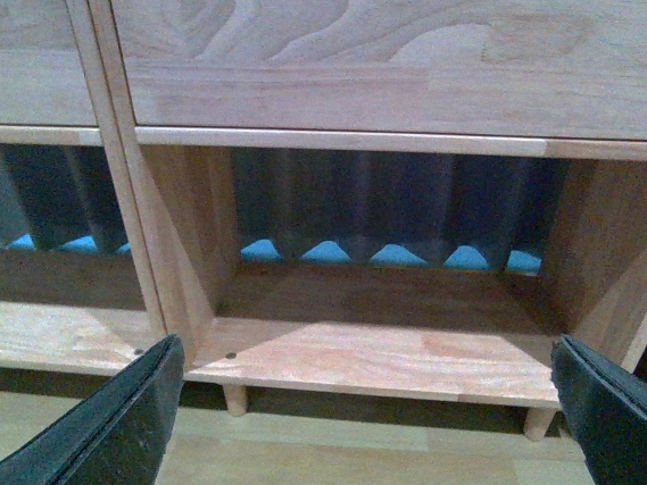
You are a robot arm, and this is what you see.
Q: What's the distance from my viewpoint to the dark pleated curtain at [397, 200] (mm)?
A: 834 millimetres.
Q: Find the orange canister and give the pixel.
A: No orange canister in view.
